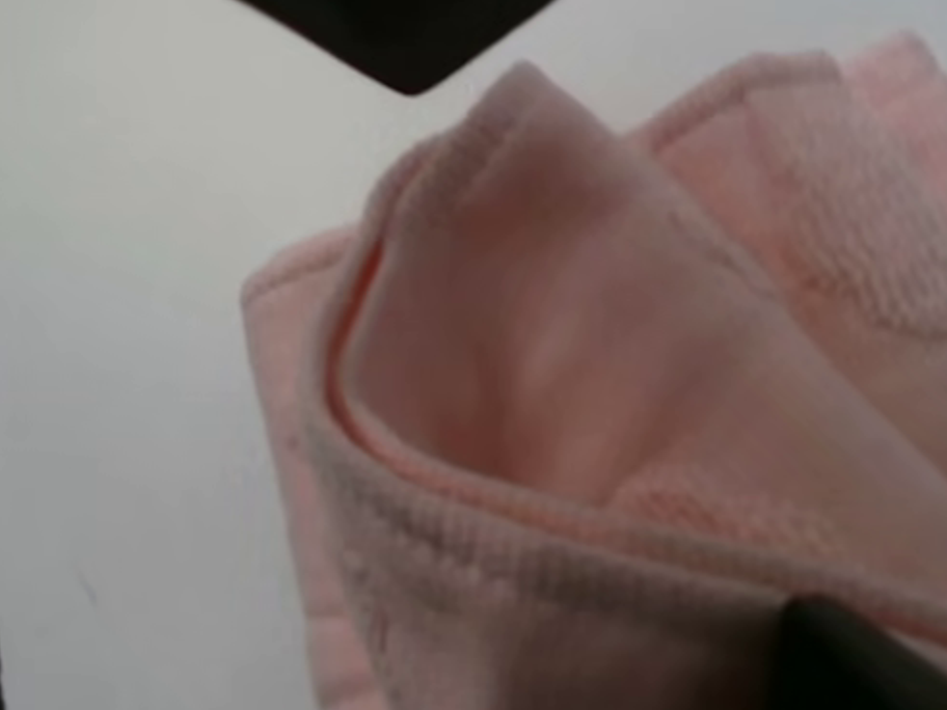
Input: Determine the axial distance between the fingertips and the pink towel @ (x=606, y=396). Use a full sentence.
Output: Ignoring sideways offset, the pink towel @ (x=606, y=396) is ahead of the fingertips along the gripper's axis by 4.4 centimetres.
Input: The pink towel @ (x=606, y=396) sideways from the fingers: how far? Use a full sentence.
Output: The lateral offset of the pink towel @ (x=606, y=396) from the gripper fingertips is 3.4 centimetres to the right.
